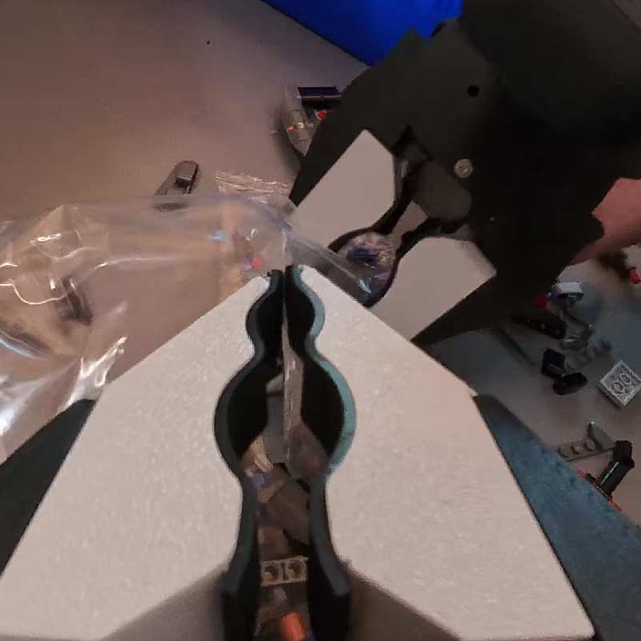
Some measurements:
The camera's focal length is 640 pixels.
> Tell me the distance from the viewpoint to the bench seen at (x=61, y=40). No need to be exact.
about 36 cm
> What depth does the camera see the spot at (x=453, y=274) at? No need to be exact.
about 22 cm
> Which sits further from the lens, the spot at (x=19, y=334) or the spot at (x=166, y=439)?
the spot at (x=19, y=334)
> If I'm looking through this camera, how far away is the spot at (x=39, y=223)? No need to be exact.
about 25 cm
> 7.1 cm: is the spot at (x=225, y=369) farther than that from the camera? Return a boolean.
true
